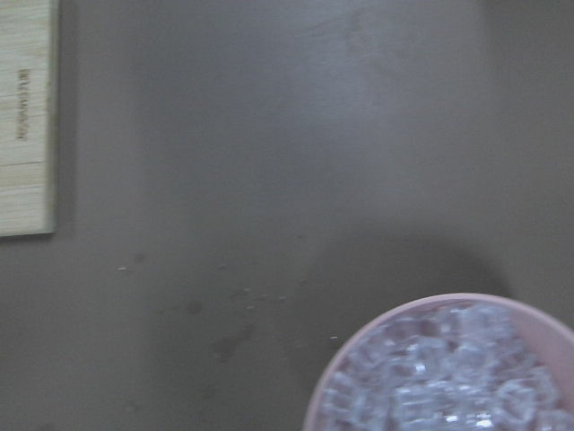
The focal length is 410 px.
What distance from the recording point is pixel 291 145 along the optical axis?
385 mm

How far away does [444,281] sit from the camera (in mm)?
360

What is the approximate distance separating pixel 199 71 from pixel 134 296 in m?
0.224

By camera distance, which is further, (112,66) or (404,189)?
(112,66)

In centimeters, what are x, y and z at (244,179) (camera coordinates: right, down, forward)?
(-4.1, -3.3, 38.5)

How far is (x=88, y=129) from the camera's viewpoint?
1.338 feet

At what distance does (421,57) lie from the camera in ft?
1.264

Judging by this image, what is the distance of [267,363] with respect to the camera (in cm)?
36.4

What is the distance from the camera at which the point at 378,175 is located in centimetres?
37.5

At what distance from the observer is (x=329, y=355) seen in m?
0.361

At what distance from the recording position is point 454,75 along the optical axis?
380 millimetres

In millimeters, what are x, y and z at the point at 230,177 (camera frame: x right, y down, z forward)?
(-53, -34, 386)

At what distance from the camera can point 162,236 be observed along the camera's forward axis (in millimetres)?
385

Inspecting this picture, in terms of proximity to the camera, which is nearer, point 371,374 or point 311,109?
point 371,374

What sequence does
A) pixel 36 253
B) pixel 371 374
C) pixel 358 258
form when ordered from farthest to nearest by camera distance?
pixel 36 253 > pixel 358 258 > pixel 371 374

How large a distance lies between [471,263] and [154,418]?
30.9cm

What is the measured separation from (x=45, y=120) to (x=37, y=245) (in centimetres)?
12.0

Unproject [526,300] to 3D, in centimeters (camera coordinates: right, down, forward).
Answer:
(20.3, 7.3, 35.3)

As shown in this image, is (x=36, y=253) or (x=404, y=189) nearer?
(x=404, y=189)

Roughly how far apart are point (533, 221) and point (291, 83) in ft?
0.819

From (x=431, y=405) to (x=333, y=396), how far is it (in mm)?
69

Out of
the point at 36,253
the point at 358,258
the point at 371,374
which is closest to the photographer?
the point at 371,374

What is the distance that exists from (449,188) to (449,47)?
133 mm
